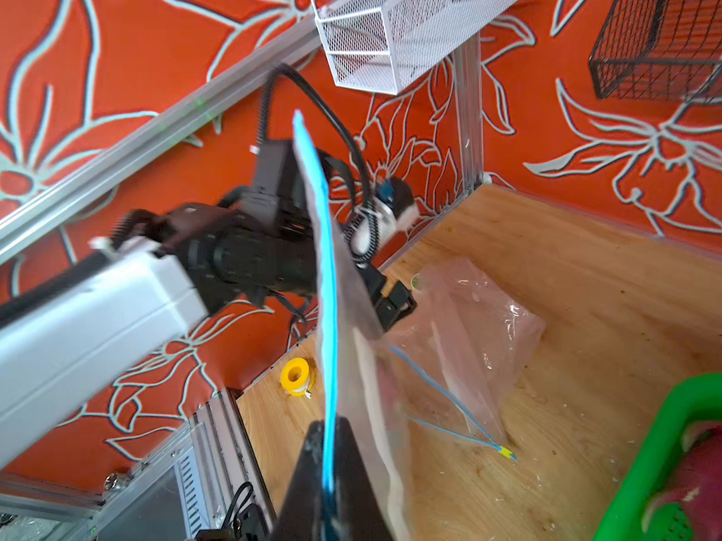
1. Quick one: depth of the surface at x=508, y=179?
0.730 m
2. Looking at this photo, what's the depth of the surface at x=103, y=75?
0.297 m
3. What distance separates the surface at x=658, y=386 from the surface at x=90, y=121?
0.742 m
4. Given the surface at x=8, y=189 and the surface at x=199, y=252, return the one farther from the camera.
the surface at x=8, y=189
5. I want to know how far the surface at x=481, y=512 is from the camera.
0.389 m
6. Guess how far the surface at x=90, y=121 is from the lens.
0.307 m
7. what's the real distance the surface at x=103, y=75 to the surface at x=508, y=179
0.750 m
